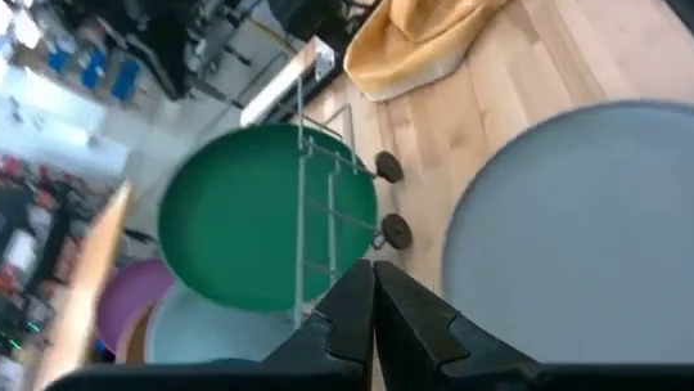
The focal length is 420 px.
Prompt: Estimate depth: the spot at pixel x=48, y=86. [cm] Round it. Write numbers in words.
Response: four hundred eighty-two centimetres

Prompt: For this photo, is the spot at pixel x=19, y=278 or the spot at pixel x=503, y=245 closer to the camera?
Response: the spot at pixel x=503, y=245

Prompt: How far is the spot at pixel x=203, y=133 from me, looking through this camera? [cm] Round it. Write numbers in words.
Response: three hundred eighty-eight centimetres

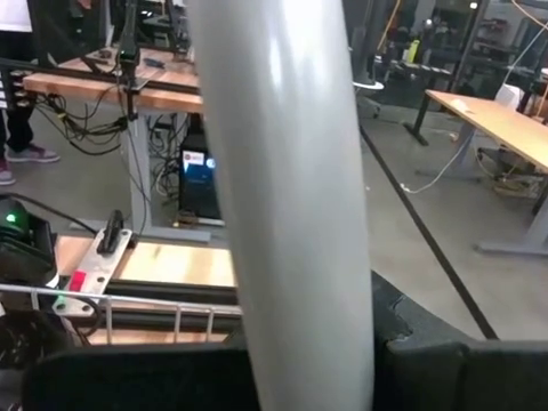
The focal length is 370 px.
Prompt: Estimate depth: the spot at pixel x=414, y=25. [cm] Round it. Write numbers in words.
Response: three hundred seventy-two centimetres

Prompt: For this photo, is the spot at pixel x=144, y=264 or the spot at pixel x=441, y=265 closer to the camera?
Response: the spot at pixel x=144, y=264

Prompt: How far is the spot at pixel x=421, y=256 from me, looking through this camera? [cm] Round it. Write numbers in words.
Response: two hundred twenty-two centimetres

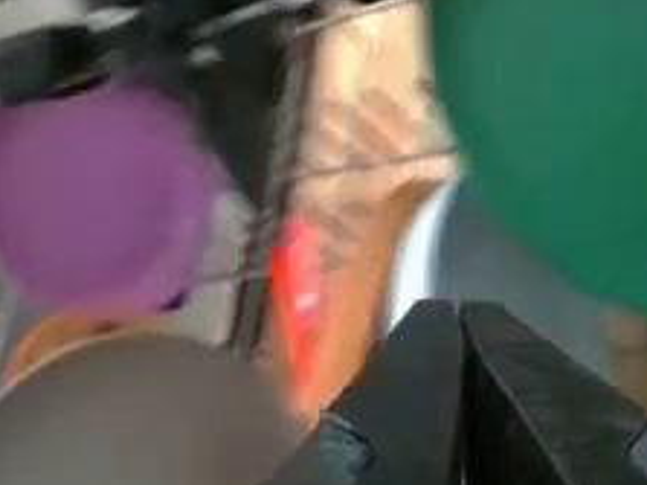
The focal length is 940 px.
Prompt: Estimate depth: the spot at pixel x=10, y=74. [cm] Round it. Write numbers in words.
Response: forty centimetres

Prompt: For this photo, is the spot at pixel x=204, y=161 or the spot at pixel x=404, y=259 closer to the camera?
Response: the spot at pixel x=404, y=259

Prompt: How far is the spot at pixel x=253, y=265 from me, looking through this camera? [cm] Round it. Write numbers in words.
Response: seventy-one centimetres

